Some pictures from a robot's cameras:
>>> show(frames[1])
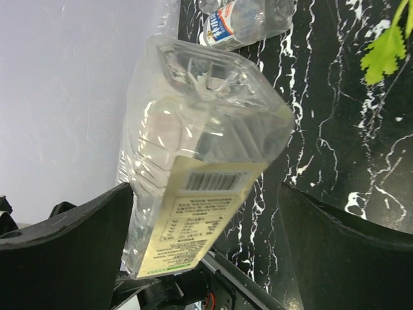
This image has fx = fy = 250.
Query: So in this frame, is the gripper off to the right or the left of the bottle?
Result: left
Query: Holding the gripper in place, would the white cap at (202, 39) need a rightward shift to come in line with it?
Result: yes
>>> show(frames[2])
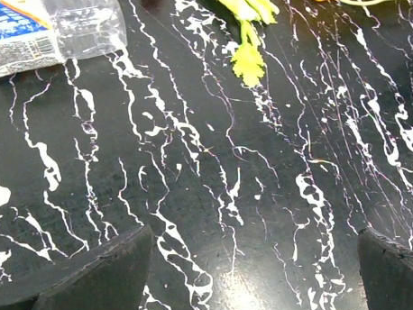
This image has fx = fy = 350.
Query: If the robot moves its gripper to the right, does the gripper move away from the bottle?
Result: yes
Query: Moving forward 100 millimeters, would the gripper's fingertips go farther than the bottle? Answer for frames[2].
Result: no
